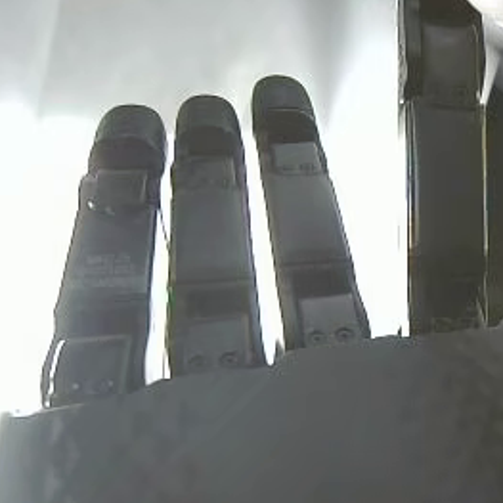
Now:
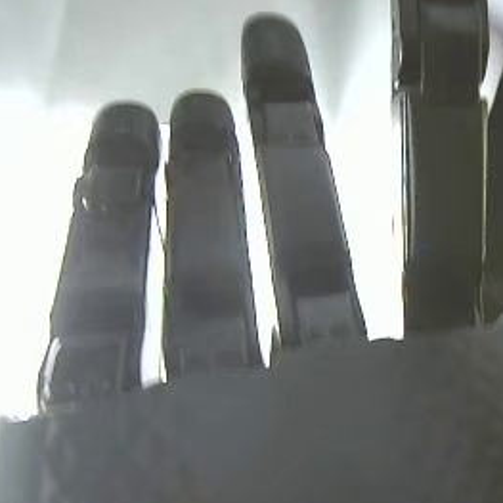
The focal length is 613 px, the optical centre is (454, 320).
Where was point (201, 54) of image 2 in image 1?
[193, 63]
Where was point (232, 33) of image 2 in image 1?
[223, 42]
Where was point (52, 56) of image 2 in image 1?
[44, 65]
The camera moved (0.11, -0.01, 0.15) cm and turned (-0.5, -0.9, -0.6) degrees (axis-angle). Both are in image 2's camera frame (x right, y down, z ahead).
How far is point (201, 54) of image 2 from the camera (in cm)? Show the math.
Match in image 1: (193, 63)
Lens distortion: too large to triangulate
Depth ~ 28.8 cm
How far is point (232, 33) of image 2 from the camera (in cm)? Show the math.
Match in image 1: (223, 42)
Lens distortion: too large to triangulate
Depth ~ 29.7 cm
